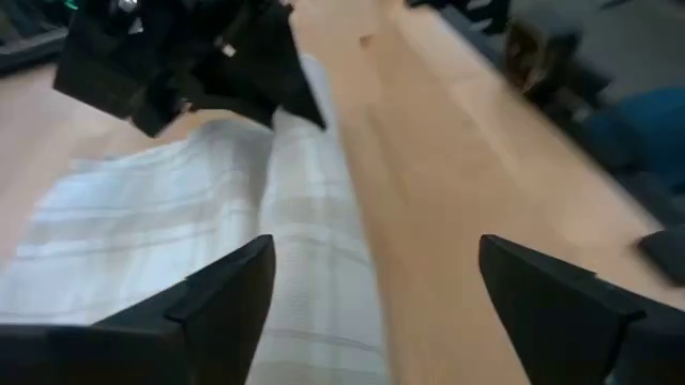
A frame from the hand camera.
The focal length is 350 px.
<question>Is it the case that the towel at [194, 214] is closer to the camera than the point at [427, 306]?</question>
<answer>no</answer>
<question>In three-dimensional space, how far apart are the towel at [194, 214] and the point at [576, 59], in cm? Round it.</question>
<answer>About 29cm.</answer>
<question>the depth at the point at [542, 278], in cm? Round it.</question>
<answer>Roughly 8cm from the viewpoint.</answer>
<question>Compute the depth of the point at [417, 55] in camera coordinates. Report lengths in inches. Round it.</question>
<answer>It's roughly 15in from the lens.</answer>
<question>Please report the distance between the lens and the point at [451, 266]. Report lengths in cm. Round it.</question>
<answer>Depth: 20cm.</answer>
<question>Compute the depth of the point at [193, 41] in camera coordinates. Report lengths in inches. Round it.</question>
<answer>I'd say 8in.</answer>
